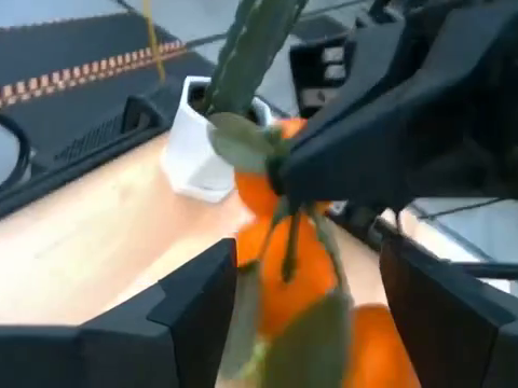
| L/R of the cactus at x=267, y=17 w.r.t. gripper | left |
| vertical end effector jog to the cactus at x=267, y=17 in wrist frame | 4.3 in up |
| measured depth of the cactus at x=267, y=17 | 14.4 in |
